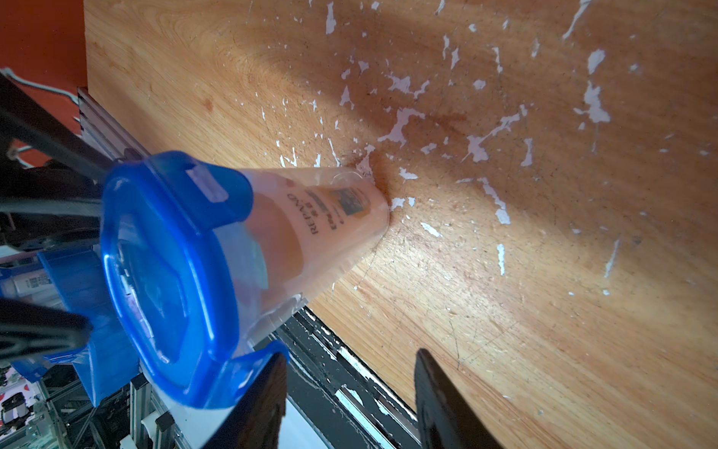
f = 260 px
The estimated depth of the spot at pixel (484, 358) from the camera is 186 mm.
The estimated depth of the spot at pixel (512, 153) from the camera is 153 mm.
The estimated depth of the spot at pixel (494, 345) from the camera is 180 mm.
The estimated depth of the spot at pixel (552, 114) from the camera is 140 mm.
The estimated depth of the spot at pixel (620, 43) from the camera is 123 mm.
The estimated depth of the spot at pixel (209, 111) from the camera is 281 mm.
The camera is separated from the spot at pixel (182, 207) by 74 mm.
